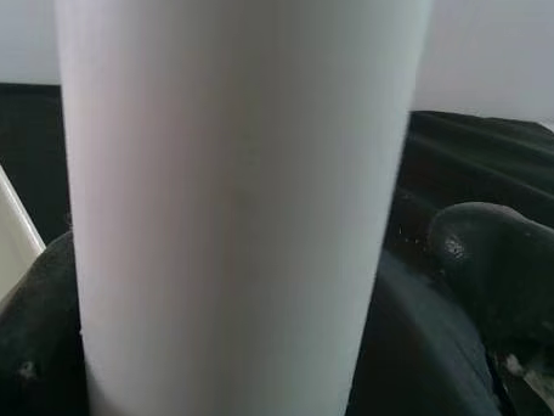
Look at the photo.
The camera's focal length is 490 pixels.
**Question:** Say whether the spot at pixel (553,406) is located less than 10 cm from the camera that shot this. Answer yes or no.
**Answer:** yes

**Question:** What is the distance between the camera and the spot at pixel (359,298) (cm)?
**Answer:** 6.7 cm

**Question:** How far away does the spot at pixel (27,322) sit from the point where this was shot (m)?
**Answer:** 0.061 m

